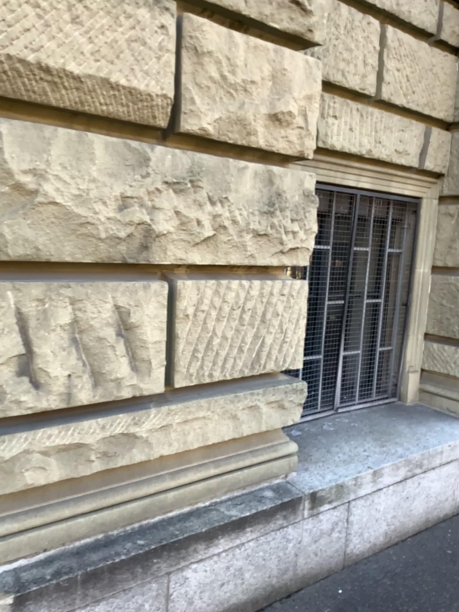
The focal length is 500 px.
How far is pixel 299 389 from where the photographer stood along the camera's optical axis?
246 centimetres

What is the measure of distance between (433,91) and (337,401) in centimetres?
224

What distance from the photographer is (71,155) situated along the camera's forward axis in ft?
5.52

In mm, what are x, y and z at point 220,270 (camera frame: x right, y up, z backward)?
(-37, 125, -2166)

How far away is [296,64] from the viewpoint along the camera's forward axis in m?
2.24

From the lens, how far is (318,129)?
2.77m

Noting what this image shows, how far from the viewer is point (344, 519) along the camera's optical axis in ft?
8.59

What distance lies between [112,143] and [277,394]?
1323 millimetres

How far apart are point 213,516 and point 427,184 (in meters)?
2.75

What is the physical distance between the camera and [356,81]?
298 centimetres

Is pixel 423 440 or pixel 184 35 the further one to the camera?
pixel 423 440

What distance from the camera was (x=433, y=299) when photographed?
3.75m

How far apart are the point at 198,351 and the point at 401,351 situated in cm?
225

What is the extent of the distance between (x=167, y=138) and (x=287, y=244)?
0.71m

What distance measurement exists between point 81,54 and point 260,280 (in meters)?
1.14

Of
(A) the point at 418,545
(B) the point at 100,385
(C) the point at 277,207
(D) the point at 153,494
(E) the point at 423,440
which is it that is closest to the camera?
(B) the point at 100,385

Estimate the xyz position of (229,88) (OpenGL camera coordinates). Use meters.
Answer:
(0.00, 0.86, -2.06)

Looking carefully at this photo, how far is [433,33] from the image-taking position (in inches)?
135

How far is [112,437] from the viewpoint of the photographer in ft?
6.22

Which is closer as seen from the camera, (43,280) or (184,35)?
(43,280)

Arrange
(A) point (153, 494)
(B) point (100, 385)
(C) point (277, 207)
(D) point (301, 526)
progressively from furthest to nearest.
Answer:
1. (D) point (301, 526)
2. (C) point (277, 207)
3. (A) point (153, 494)
4. (B) point (100, 385)

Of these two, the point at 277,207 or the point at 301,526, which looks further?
the point at 301,526

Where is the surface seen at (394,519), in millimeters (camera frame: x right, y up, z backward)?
(961, -1271, -2914)
